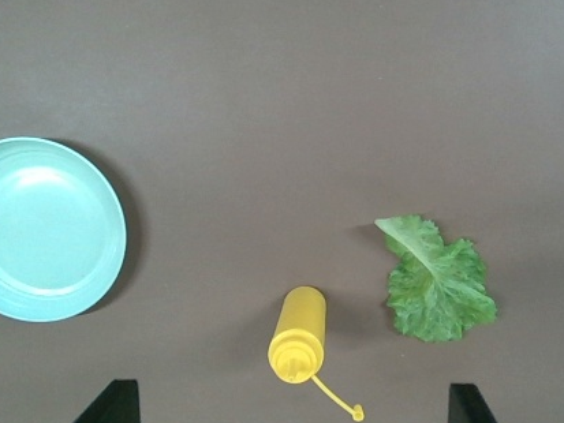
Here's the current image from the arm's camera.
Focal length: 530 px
### When you look at this picture and think about how far things are from the camera, which would you say is nearer, pixel column 301, row 78 or pixel column 38, row 393?
pixel column 301, row 78

### From where this photo was taken, how far away is pixel column 253, row 56 (millimeters)? No need to be exact. Write numbers in words.
five hundred fifty-five millimetres

### Is the separation between pixel column 525, row 351 and the camera under 1300 millimetres? (yes/no)
yes

